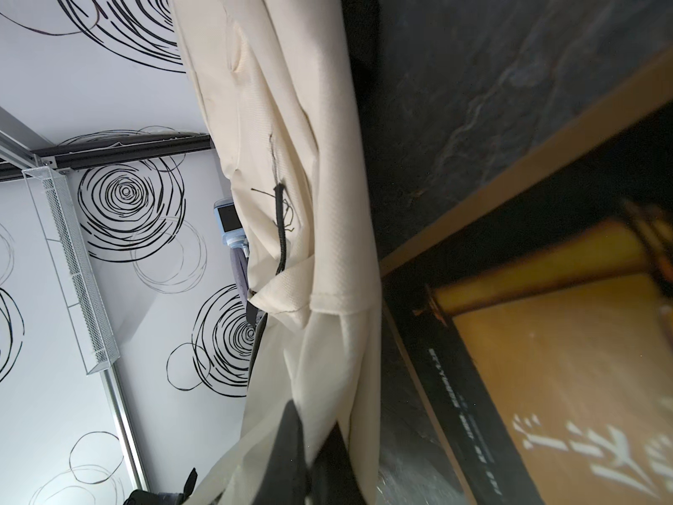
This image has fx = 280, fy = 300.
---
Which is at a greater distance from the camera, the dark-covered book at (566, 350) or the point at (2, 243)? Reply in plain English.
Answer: The point at (2, 243).
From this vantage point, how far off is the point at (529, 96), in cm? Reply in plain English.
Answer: I'd say 9 cm.
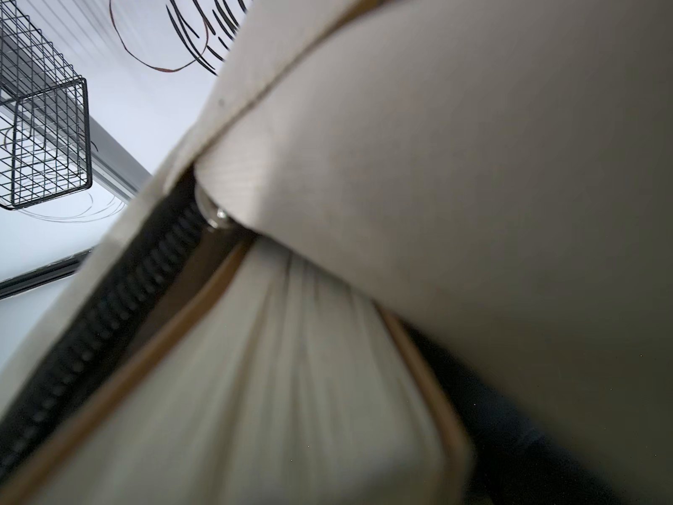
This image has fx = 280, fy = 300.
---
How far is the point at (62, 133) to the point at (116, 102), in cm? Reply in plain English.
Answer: approx 9 cm
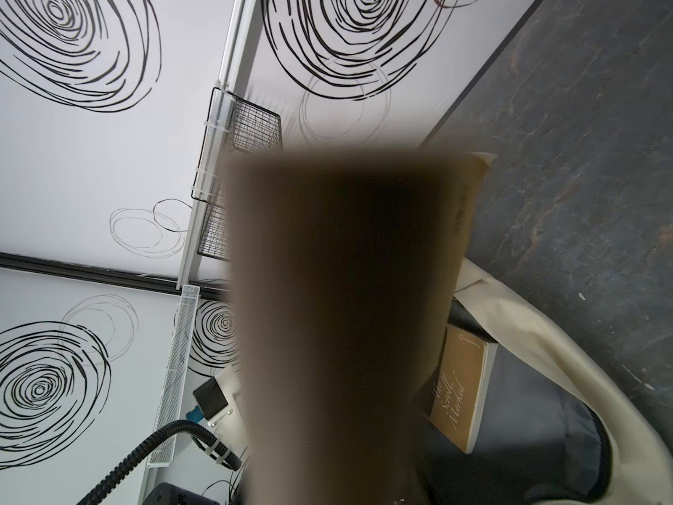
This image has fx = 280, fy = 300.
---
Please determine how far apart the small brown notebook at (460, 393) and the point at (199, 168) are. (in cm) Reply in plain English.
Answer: Around 62 cm, point to point.
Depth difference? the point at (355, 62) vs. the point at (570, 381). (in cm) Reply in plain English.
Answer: The gap is 22 cm.
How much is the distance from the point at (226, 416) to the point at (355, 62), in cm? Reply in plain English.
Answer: Close to 57 cm.
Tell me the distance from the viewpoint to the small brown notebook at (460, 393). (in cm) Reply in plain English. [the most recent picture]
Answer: 42 cm.
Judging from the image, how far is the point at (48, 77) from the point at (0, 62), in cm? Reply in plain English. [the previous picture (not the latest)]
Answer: I get 4 cm.
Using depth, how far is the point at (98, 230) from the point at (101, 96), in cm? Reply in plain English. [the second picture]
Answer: It comes to 37 cm.
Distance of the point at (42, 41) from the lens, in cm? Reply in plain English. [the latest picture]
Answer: 41 cm or so.
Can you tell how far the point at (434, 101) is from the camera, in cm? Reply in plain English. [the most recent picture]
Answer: I'd say 60 cm.
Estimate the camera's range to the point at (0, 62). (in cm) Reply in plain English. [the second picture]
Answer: I'd estimate 28 cm.
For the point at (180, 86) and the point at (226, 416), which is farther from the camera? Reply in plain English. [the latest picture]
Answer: The point at (180, 86) sits farther back.
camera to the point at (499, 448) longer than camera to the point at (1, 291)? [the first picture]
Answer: no
